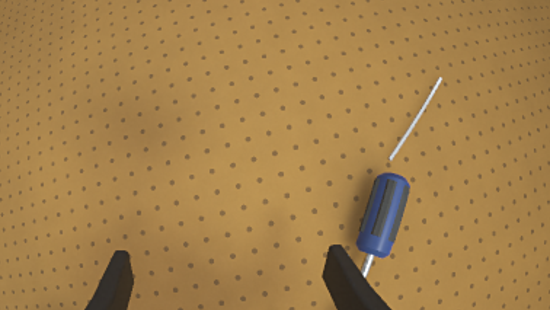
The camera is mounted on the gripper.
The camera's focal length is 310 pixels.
<question>Any idea how far the surface at (422, 73) is from the screwdriver seen at (373, 239)?</question>
<answer>About 0.123 meters, straight-line.</answer>
<question>If I'm looking through this camera, how far away is the screwdriver seen at (373, 239)?</question>
<answer>0.160 meters, roughly.</answer>
<question>Depth estimate for the surface at (102, 220), please.</question>
<answer>It's about 0.184 meters away.</answer>
<question>How far is the surface at (12, 29) located from the surface at (473, 152)?</question>
<answer>~0.439 meters</answer>
<question>Give the 3D distance separating the surface at (5, 296) and the surface at (45, 171).</question>
<answer>Approximately 0.119 meters.</answer>
<question>I want to know how far the surface at (12, 29) is from the camera.</question>
<answer>It's roughly 0.231 meters from the lens.</answer>
<question>Between the surface at (102, 220) and the surface at (299, 210), how far is it?</question>
<answer>0.130 meters</answer>
